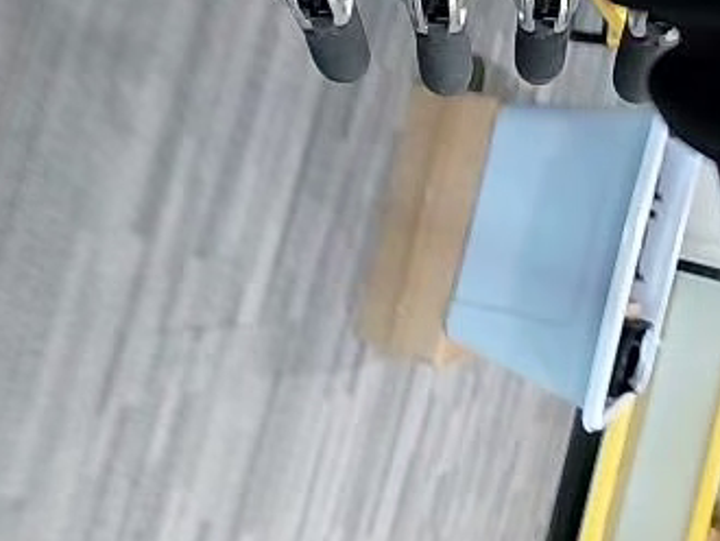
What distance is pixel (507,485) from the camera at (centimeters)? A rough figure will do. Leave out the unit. 174
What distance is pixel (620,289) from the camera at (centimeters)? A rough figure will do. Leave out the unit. 77
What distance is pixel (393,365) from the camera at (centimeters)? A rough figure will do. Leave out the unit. 115
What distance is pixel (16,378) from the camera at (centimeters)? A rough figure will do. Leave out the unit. 66
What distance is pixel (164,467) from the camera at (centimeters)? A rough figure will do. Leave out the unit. 83
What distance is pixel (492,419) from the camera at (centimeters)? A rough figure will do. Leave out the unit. 154
